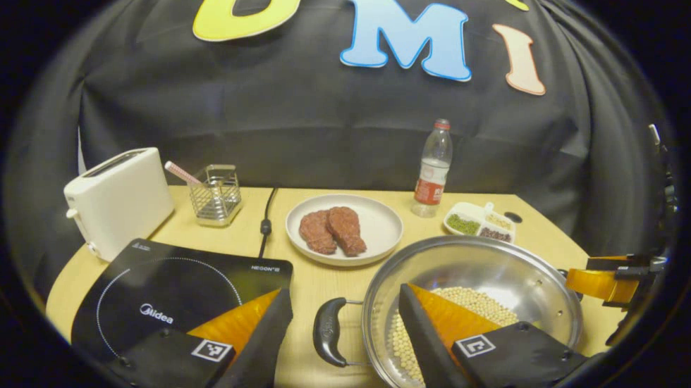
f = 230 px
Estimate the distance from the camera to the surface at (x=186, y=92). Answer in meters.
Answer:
0.412 m
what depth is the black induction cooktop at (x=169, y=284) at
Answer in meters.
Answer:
0.187 m
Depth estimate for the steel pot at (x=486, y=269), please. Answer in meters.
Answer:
0.261 m
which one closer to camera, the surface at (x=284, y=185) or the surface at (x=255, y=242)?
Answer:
the surface at (x=255, y=242)
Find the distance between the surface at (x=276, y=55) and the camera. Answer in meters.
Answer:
0.420 m
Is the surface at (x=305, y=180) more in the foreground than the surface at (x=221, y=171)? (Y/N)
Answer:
N
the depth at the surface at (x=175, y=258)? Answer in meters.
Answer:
0.230 m
